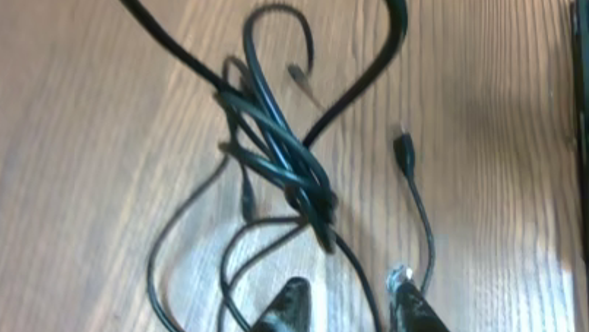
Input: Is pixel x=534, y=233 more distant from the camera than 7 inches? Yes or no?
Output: yes
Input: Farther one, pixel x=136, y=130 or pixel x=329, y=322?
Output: That's pixel x=136, y=130.
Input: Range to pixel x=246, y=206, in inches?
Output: It's about 15.5 inches away.
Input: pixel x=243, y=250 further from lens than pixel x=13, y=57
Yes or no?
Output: no
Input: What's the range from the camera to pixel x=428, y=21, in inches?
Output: Roughly 16.9 inches from the viewpoint.
